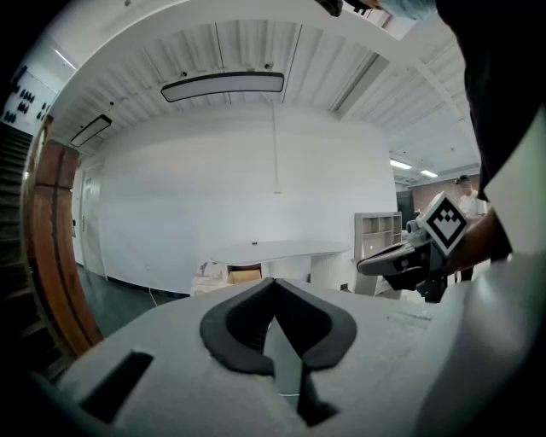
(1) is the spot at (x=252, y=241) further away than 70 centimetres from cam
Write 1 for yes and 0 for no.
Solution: 1
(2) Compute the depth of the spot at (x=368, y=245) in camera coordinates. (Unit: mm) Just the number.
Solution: 1538
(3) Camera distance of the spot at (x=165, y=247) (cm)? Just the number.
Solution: 127.6
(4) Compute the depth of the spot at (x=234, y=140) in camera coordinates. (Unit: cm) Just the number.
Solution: 140.4
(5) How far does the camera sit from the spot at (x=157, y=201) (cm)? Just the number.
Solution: 128.0
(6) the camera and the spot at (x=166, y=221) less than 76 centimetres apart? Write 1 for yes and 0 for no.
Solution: 0
